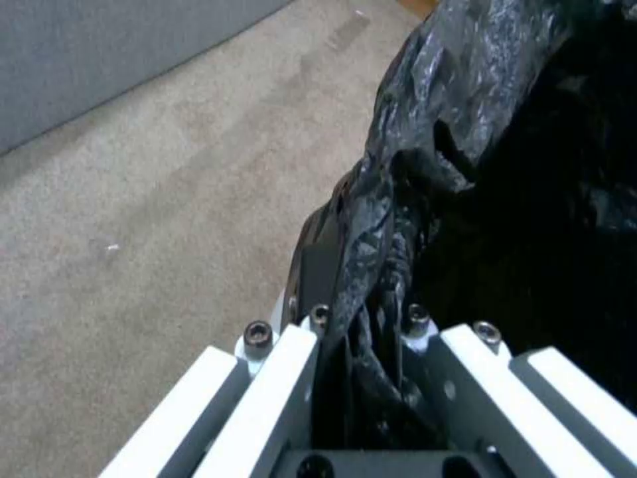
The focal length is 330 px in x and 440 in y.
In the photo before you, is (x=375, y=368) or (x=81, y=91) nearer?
(x=375, y=368)

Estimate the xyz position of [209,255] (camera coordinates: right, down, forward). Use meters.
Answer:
(-0.143, 0.016, 0.421)

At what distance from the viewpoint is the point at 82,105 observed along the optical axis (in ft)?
1.477

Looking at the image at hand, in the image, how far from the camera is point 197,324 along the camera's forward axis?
0.376 metres

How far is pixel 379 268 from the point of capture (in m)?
0.102

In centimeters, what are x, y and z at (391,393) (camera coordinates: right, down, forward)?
(2.0, 3.2, 9.0)

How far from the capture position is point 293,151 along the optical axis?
1.831ft

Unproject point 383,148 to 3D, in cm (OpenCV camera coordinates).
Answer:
(2.2, -2.3, 11.1)

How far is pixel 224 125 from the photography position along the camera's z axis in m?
0.539

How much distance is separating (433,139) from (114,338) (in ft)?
1.190

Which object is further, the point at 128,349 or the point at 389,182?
the point at 128,349

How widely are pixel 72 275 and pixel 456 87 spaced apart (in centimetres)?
41.4

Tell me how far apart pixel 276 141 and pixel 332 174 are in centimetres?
10.6

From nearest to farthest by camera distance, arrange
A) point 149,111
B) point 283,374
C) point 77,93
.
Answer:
point 283,374 → point 77,93 → point 149,111

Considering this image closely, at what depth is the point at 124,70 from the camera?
0.480 metres

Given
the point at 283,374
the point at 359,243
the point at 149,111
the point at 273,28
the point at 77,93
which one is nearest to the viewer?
the point at 283,374

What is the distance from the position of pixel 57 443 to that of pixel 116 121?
1.086 ft

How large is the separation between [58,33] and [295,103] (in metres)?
0.358

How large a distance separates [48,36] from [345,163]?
0.428m

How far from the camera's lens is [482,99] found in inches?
4.54

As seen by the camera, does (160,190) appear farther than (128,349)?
Yes

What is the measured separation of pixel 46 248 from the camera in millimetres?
365

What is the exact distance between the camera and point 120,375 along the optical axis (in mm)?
329
